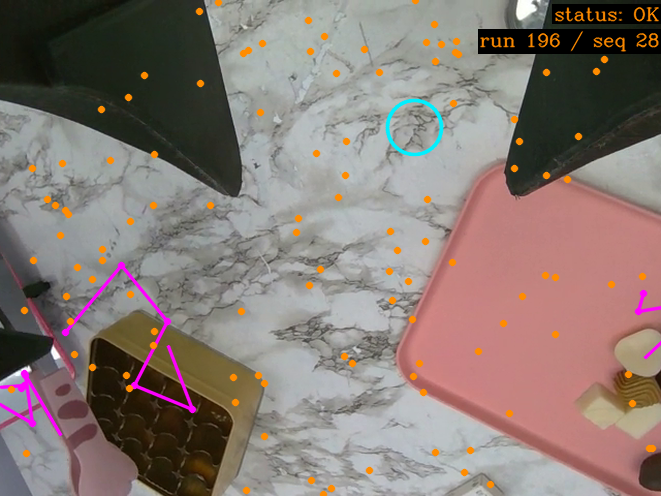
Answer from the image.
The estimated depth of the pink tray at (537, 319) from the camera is 35.0 cm.
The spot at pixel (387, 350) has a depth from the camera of 41.6 cm.
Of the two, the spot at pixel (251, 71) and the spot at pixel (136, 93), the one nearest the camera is the spot at pixel (136, 93).
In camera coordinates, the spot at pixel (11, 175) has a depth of 52.4 cm.
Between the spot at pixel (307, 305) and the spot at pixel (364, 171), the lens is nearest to the spot at pixel (364, 171).
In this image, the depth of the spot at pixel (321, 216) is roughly 39.5 cm.
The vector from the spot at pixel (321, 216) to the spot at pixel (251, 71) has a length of 13.4 cm.
